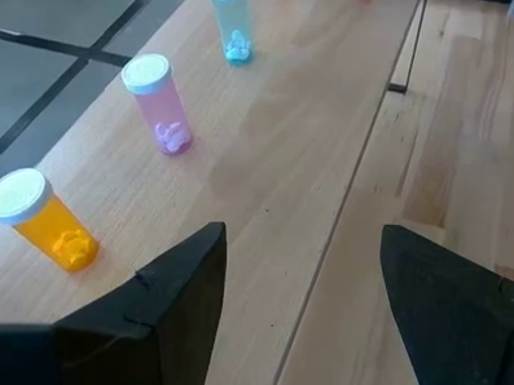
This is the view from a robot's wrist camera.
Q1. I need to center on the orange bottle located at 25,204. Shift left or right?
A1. Left

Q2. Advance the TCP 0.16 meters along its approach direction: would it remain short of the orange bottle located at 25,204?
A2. No

